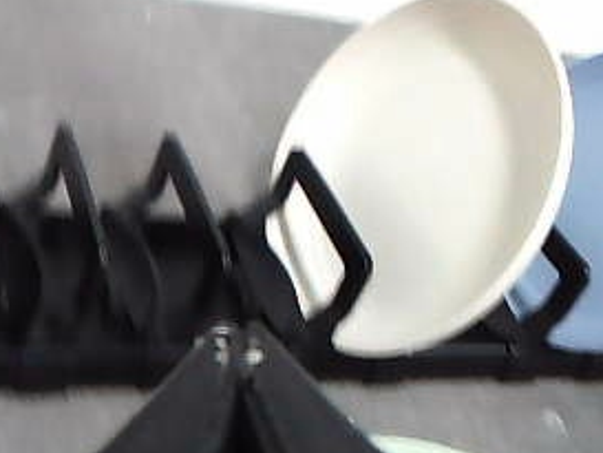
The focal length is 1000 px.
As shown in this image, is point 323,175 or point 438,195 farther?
point 323,175

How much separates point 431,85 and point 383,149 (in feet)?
0.149

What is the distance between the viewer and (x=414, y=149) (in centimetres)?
56.1

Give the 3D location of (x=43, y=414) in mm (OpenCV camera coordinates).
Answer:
(-118, 85, 457)

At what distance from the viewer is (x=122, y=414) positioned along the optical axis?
47.4 cm

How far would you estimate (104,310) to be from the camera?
50.0 centimetres

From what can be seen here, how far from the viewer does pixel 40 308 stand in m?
0.477

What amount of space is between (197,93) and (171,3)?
0.492 ft

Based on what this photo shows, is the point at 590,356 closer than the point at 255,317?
No

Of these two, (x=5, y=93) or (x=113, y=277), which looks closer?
(x=113, y=277)

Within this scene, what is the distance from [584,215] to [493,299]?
17.2 centimetres

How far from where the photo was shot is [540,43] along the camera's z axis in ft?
1.626

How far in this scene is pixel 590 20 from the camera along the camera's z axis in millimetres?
1075

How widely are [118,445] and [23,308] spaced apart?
38.9 cm

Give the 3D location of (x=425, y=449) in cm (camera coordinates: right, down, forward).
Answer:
(5.8, 10.6, 49.3)

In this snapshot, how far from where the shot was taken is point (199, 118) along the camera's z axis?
71.3 cm

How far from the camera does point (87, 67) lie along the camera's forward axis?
716mm
